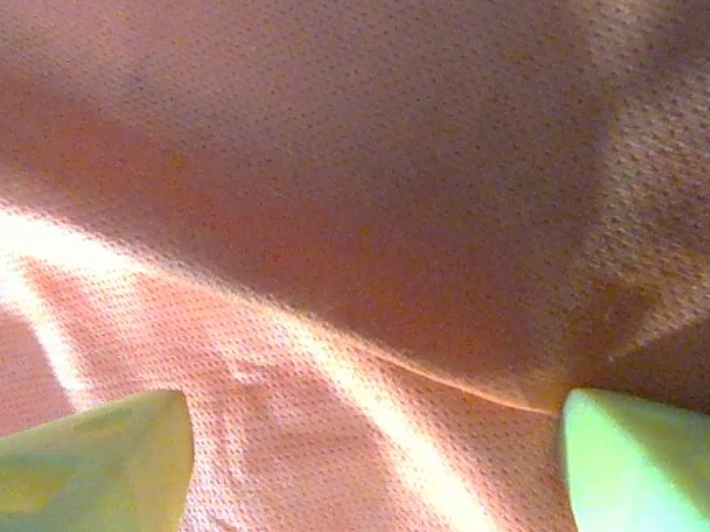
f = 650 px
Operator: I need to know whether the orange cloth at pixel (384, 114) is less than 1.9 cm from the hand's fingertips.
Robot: No
